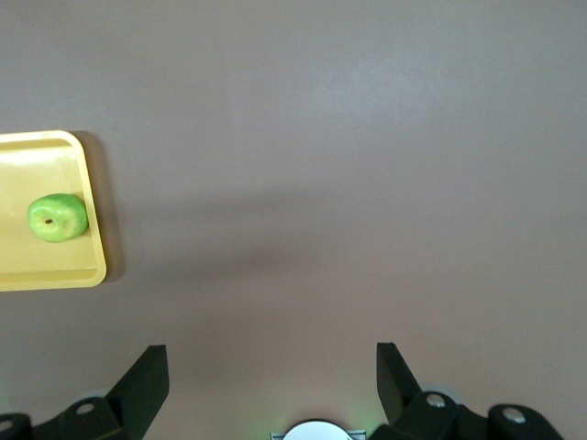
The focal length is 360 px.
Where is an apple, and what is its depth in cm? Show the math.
Pixel: (58, 216)
Opposite edges: (51, 194), (63, 241)
Span in pixels = √((63 - 51)² + (241 - 194)²) = 49 px
Real span ≈ 7.5 cm
Depth = focal length · real span / span in pixels = 360 · 7.5 / 49 = 55.1 cm
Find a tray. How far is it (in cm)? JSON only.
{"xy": [56, 276], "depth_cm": 61.7}
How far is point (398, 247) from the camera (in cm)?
59.5
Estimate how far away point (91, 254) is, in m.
0.620
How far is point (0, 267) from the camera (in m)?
0.633
